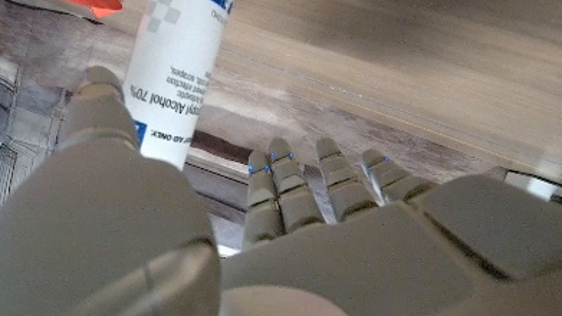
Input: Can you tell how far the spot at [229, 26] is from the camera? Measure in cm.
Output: The spot at [229, 26] sits about 25.8 cm away.
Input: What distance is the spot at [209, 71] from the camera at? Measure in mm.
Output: Close to 164 mm.
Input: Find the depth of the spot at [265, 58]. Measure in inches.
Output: Depth: 14.2 in.
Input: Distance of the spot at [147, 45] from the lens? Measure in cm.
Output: The depth is 14.7 cm.
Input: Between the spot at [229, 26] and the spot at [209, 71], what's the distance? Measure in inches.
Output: roughly 4.4 in
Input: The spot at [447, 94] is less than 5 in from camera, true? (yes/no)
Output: No
